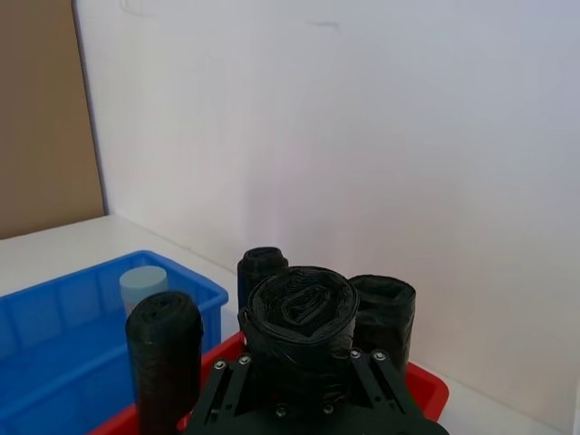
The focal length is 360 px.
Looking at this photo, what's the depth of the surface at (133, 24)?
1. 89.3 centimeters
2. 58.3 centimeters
2
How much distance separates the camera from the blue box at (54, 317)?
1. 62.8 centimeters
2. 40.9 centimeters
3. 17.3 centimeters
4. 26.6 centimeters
2
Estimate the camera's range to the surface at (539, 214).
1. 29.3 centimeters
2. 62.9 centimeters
1
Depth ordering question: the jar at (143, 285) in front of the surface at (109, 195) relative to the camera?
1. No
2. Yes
2
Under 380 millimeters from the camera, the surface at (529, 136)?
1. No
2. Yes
2
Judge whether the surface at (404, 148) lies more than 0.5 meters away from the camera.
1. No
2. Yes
1
